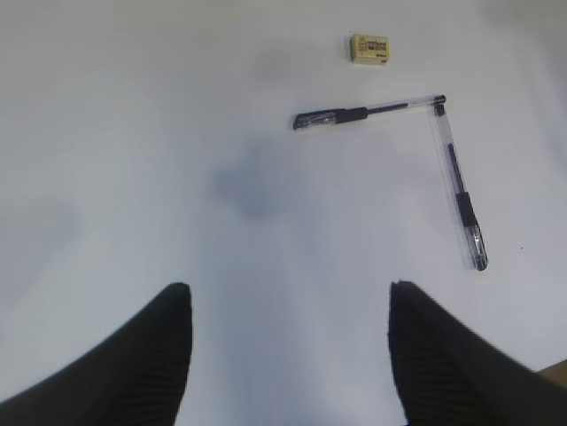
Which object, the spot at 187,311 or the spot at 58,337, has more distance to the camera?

the spot at 58,337

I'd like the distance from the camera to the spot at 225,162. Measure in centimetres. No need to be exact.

approximately 34 cm

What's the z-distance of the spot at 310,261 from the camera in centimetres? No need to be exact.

approximately 34 cm

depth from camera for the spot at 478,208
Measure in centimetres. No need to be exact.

approximately 39 cm

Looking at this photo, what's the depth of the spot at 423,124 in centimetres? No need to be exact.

approximately 40 cm

